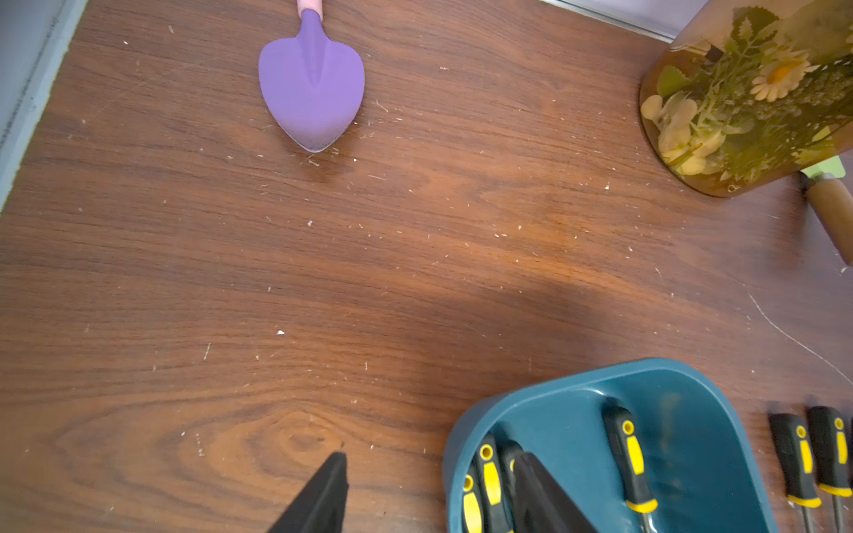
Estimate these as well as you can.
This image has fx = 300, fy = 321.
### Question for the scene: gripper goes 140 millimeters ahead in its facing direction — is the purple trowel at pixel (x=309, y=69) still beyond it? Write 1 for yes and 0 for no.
1

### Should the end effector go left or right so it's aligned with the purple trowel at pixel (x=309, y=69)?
Left

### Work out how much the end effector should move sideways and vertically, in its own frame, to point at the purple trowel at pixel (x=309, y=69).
Left by 86 millimeters / up by 123 millimeters

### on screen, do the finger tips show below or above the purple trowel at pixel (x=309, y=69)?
Below

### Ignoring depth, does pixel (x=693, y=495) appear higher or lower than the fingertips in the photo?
Lower

